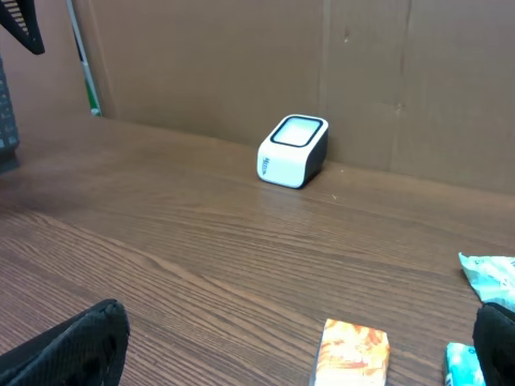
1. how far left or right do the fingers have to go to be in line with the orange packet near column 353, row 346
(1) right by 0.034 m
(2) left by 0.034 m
1
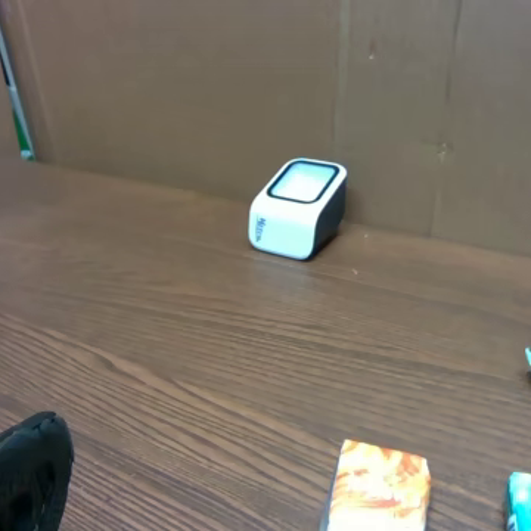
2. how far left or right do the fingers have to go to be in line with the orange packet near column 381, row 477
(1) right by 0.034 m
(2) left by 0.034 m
1
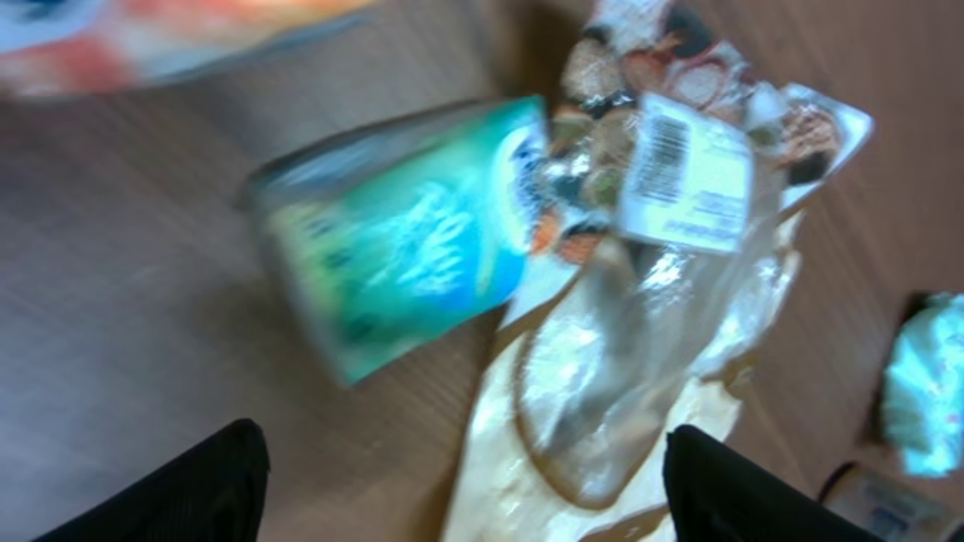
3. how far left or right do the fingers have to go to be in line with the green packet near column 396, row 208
left by 0.020 m
